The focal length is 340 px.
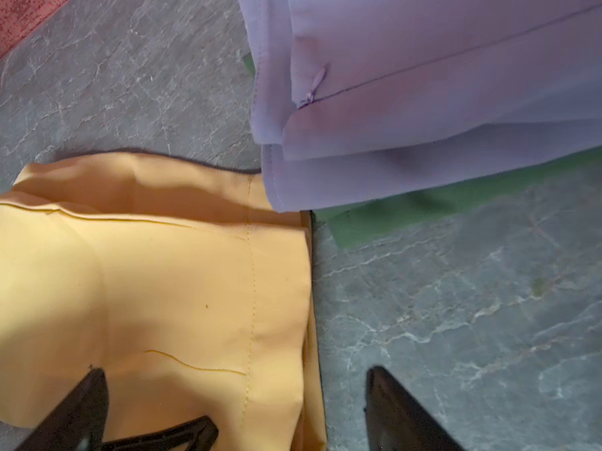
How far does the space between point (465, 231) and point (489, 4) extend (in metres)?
0.102

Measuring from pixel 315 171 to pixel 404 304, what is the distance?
8.8 cm

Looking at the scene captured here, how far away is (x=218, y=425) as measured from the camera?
22.7cm

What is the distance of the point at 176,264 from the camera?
236 mm

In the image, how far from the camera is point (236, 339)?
0.225 meters

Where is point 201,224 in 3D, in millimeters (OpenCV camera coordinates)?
(-69, -1, 225)

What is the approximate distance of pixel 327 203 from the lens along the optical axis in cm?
19.1

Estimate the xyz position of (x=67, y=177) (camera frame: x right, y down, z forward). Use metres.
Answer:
(-0.220, -0.042, 0.282)

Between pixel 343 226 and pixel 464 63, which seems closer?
pixel 464 63

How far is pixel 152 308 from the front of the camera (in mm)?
248

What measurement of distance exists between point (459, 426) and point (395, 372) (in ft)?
0.113

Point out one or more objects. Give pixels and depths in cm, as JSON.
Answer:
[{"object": "yellow skirt", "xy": [146, 280], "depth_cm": 24.8}, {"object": "lavender skirt", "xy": [487, 33], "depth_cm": 14.4}]

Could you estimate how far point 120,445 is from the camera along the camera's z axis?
0.671 feet

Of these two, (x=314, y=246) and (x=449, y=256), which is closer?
(x=449, y=256)

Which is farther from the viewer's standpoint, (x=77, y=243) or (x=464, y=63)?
(x=77, y=243)

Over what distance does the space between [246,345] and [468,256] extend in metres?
0.136

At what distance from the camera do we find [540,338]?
192mm

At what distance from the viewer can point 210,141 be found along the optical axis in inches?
10.27
